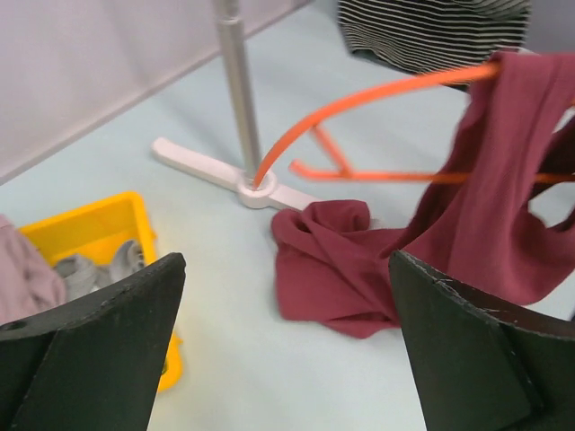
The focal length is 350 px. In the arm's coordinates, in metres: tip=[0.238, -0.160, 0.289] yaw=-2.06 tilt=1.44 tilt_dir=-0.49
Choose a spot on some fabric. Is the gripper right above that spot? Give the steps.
Fabric: at (473, 229)
Spot straight below the gripper: (301, 369)
Offset right in the picture ~ 0.132 m
Offset up in the picture ~ 0.062 m
Picture right, in the arm's axes = (cos(yaw), sin(yaw)) = (cos(-2.06), sin(-2.06)) = (-0.470, -0.883)
Picture up, in the arm's axes = (-sin(yaw), cos(yaw)) = (0.883, -0.470)
Move = offset right * picture right + offset up * picture up = 0.132 * (-0.470, -0.883) + 0.062 * (0.883, -0.470) = (-0.007, -0.146) m
Goal = tip + move = (0.238, -0.160) + (-0.007, -0.146) = (0.231, -0.306) m
Length of the move = sqrt((-0.007)**2 + (-0.146)**2) = 0.146 m
Lined up (within 0.02 m)? 0.146 >= 0.02, so no
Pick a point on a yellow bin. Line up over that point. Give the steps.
Yellow bin: at (92, 231)
Spot straight below the gripper: (301, 369)
Offset right in the picture ~ -0.271 m
Offset up in the picture ~ 0.169 m
Picture right, in the arm's axes = (cos(yaw), sin(yaw)) = (cos(-2.06), sin(-2.06)) = (-0.470, -0.883)
Picture up, in the arm's axes = (-sin(yaw), cos(yaw)) = (0.883, -0.470)
Move = offset right * picture right + offset up * picture up = -0.271 * (-0.470, -0.883) + 0.169 * (0.883, -0.470) = (0.277, 0.160) m
Goal = tip + move = (0.238, -0.160) + (0.277, 0.160) = (0.515, 0.000) m
Length of the move = sqrt(0.277**2 + 0.160**2) = 0.320 m
Lined up already (within 0.02 m)? 0.320 >= 0.02, so no
